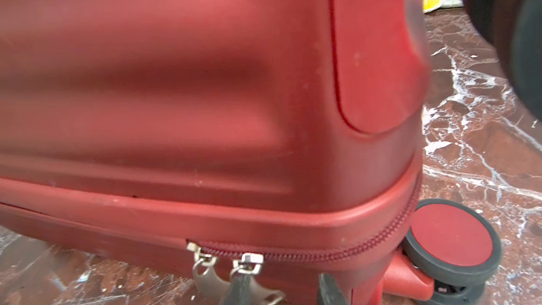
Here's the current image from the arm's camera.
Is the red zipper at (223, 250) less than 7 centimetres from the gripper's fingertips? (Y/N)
Y
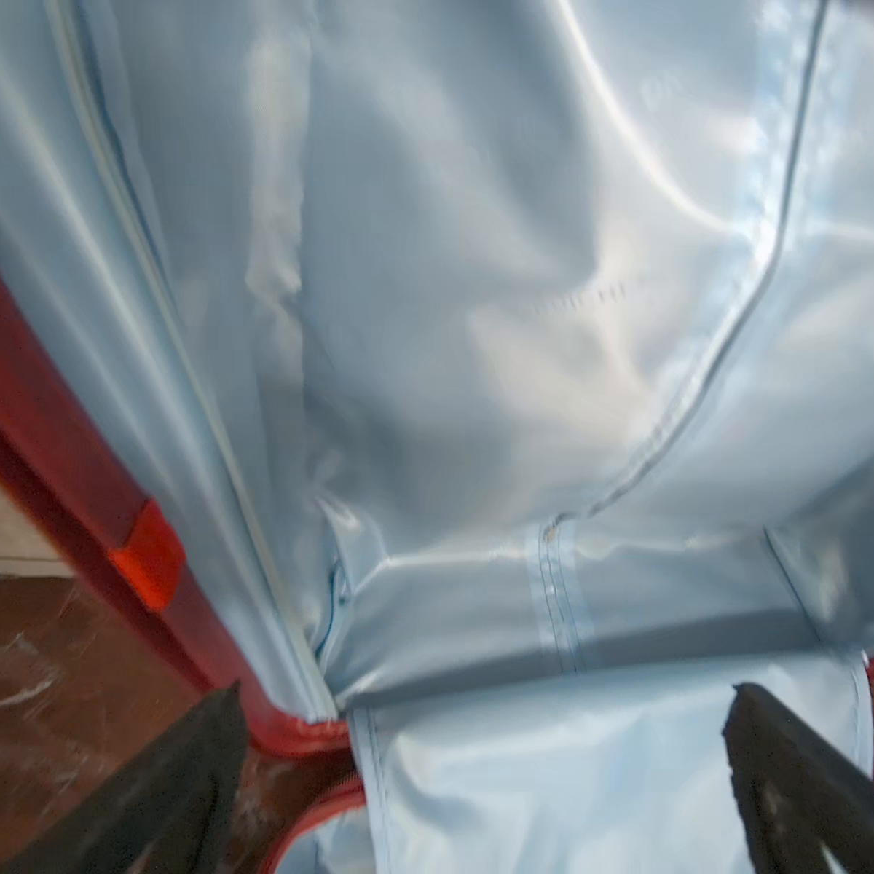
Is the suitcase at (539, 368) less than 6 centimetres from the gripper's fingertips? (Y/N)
N
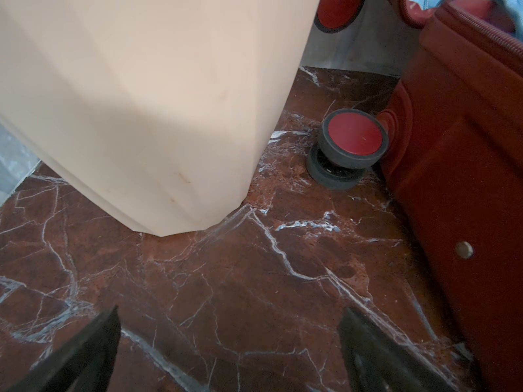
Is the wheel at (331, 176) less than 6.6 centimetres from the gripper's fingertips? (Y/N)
N
